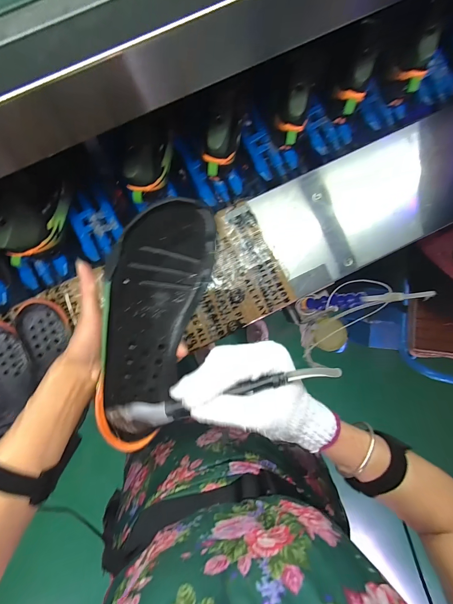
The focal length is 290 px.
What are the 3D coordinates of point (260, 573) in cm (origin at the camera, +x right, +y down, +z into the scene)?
(2.3, 18.1, 19.0)

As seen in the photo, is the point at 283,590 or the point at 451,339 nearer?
the point at 283,590

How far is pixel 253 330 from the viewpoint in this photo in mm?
1312

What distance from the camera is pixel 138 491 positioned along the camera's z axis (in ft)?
1.284

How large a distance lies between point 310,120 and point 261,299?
0.436 metres

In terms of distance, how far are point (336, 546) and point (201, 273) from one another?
0.258 meters

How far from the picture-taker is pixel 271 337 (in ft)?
4.750

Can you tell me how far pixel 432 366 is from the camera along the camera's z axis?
114.1 centimetres

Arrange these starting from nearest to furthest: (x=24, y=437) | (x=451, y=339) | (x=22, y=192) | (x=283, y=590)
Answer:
(x=283, y=590), (x=24, y=437), (x=22, y=192), (x=451, y=339)

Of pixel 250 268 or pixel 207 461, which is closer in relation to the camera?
pixel 207 461

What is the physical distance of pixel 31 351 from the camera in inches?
21.19

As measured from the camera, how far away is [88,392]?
0.320 m

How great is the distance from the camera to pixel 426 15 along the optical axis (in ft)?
1.674

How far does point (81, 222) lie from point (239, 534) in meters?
0.617

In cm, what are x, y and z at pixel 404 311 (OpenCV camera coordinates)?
(57.0, 3.0, 91.3)

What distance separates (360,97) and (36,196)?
0.635 meters

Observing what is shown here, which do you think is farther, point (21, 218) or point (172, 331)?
point (21, 218)

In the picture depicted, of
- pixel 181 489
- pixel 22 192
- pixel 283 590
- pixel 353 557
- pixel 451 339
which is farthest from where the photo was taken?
pixel 451 339

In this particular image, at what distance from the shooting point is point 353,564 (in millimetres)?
200

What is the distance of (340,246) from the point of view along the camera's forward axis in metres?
1.061

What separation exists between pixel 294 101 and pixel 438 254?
1.861 feet

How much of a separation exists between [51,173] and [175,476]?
54.5 centimetres

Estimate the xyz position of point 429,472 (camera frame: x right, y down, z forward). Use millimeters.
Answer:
(212, 178, 298)
